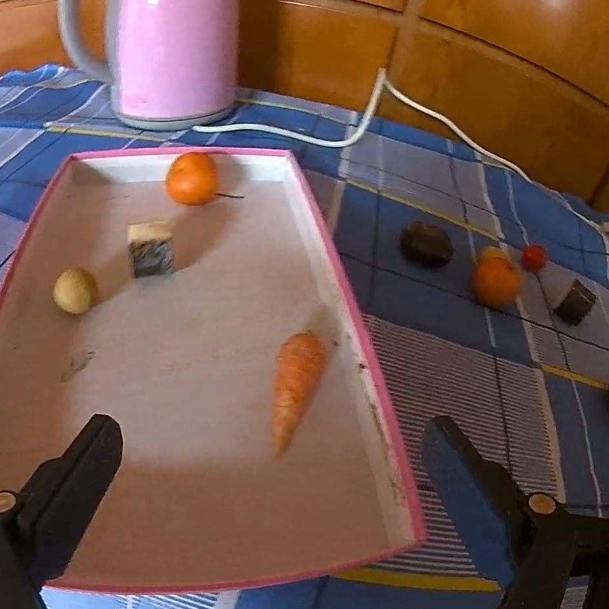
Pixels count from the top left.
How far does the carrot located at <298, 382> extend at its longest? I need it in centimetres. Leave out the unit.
5.5
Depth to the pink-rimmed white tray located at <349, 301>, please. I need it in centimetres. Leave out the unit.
20.2
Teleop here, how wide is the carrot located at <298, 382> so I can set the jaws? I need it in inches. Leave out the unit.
0.8
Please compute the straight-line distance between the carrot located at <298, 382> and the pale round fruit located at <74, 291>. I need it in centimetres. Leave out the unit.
12.4
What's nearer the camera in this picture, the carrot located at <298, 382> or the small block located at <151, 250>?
carrot
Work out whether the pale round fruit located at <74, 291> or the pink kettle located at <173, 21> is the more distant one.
pink kettle
